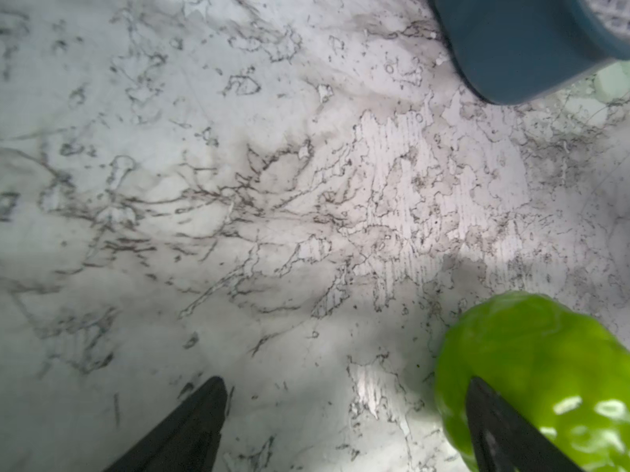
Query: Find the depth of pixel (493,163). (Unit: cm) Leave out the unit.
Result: 16.3
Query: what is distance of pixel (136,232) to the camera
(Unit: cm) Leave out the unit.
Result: 9.8
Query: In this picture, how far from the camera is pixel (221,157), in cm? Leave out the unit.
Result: 11.1
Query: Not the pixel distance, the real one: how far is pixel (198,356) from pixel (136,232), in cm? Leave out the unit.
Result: 4.7
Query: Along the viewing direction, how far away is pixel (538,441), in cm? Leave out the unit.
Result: 5.7
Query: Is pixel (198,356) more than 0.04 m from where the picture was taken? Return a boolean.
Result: True
